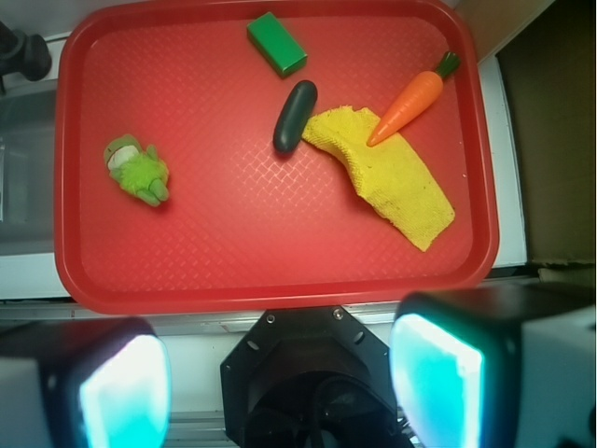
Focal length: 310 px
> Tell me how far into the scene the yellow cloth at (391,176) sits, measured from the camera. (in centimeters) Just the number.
26.0
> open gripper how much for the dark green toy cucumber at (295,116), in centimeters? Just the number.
2.5
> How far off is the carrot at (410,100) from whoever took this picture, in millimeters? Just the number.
278
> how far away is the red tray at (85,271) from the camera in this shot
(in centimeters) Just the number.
28.6
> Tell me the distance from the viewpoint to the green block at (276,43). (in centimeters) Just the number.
29.1
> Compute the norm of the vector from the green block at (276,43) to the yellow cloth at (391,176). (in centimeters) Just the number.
17.0
